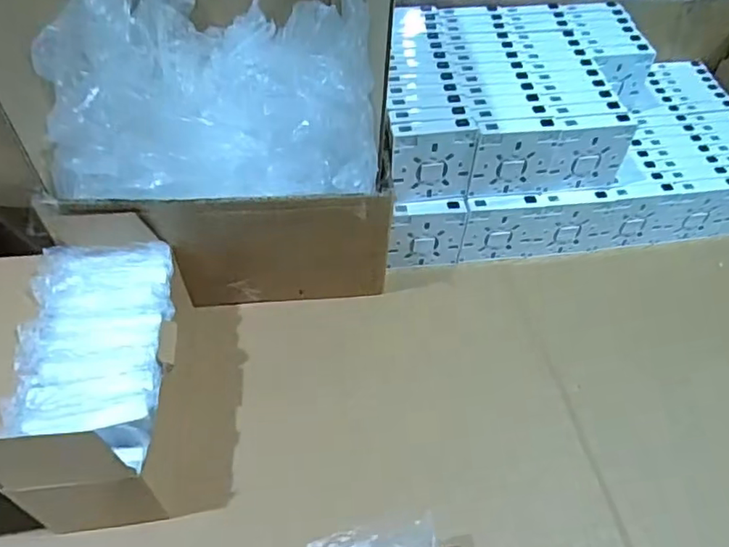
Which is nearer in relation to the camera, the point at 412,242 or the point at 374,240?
the point at 374,240

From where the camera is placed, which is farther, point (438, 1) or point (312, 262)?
point (438, 1)

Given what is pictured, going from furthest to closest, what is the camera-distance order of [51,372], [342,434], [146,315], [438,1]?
[438,1] → [342,434] → [146,315] → [51,372]

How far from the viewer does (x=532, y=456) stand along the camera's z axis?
505 mm

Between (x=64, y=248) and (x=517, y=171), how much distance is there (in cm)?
44.3

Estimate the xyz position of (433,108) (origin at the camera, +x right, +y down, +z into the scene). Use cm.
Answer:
(7.1, -16.8, 56.0)

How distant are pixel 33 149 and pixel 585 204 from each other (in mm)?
538

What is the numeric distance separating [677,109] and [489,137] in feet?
1.175

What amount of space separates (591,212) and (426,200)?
0.197 m

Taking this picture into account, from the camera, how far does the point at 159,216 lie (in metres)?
0.490

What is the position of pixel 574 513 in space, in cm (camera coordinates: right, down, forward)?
(18.4, 21.0, 47.2)

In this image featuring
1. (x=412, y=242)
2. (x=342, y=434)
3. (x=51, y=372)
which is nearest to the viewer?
(x=51, y=372)

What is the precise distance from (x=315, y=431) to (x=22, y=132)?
13.77 inches

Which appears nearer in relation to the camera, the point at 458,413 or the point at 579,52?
the point at 458,413

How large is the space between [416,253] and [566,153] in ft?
0.640

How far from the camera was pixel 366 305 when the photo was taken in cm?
62.6

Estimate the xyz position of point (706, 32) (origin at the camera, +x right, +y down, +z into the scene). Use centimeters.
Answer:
(50.0, -35.2, 77.4)

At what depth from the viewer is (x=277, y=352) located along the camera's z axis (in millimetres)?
576

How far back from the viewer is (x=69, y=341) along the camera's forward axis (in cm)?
45.2

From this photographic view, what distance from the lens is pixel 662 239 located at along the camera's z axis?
68.4 centimetres

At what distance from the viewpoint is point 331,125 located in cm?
52.1

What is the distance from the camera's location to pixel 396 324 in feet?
2.007

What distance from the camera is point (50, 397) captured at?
0.415m
